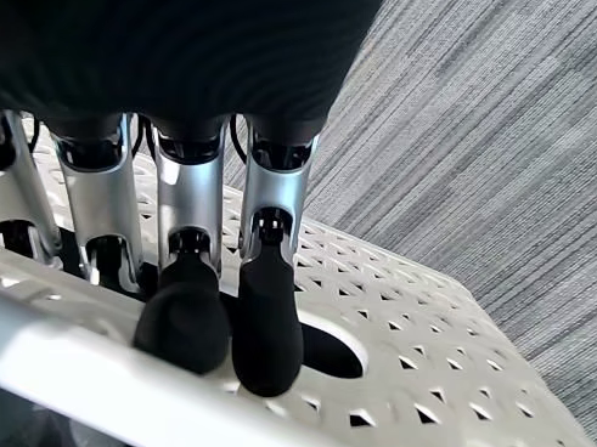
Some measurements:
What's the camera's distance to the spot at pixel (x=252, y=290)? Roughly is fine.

Roughly 0.10m from the viewpoint.

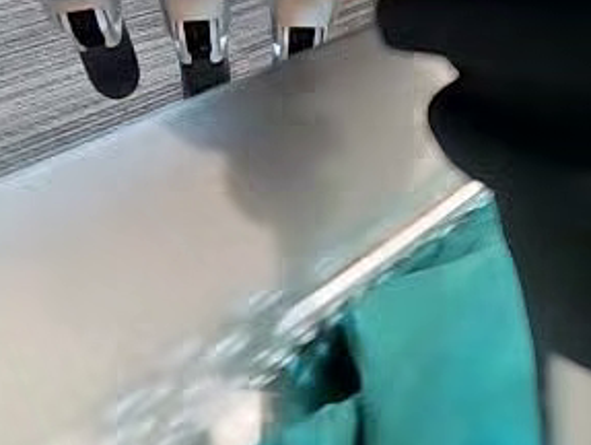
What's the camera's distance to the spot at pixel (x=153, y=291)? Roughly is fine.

Roughly 0.12m from the viewpoint.

